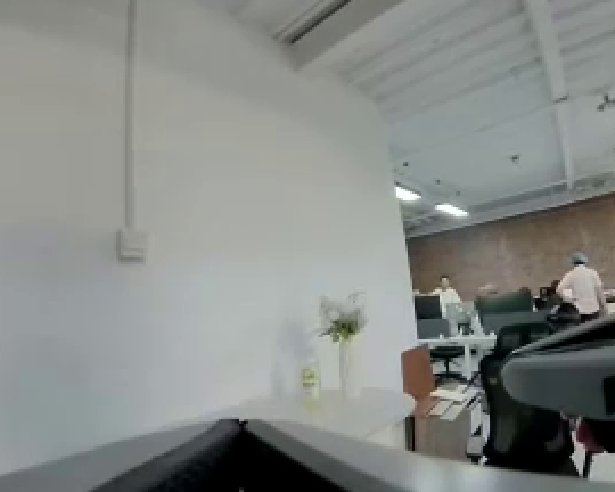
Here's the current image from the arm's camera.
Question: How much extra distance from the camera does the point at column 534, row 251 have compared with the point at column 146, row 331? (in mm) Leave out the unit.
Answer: 4707

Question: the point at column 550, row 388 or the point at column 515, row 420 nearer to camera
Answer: point at column 550, row 388

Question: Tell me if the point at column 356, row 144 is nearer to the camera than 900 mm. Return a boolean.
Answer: false

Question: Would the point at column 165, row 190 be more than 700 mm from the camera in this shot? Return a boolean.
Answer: true

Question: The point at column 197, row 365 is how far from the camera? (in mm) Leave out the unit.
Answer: 1075

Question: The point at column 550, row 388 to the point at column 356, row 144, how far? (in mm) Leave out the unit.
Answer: 2212

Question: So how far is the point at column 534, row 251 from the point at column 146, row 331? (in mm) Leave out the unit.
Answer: 6477

